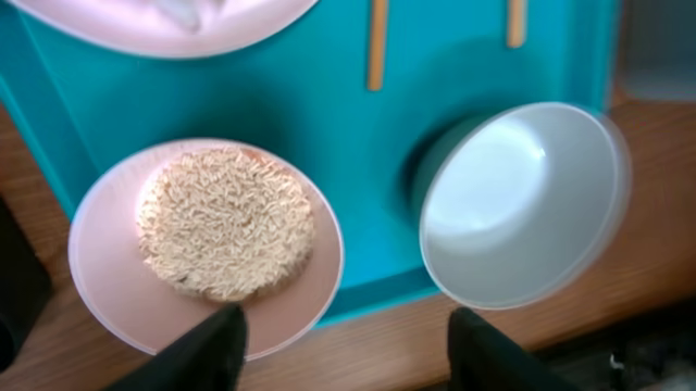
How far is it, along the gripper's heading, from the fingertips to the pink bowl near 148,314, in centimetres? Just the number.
6.1
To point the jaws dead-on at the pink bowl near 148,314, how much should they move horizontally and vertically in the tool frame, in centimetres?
10.1 to the left and 5.9 down
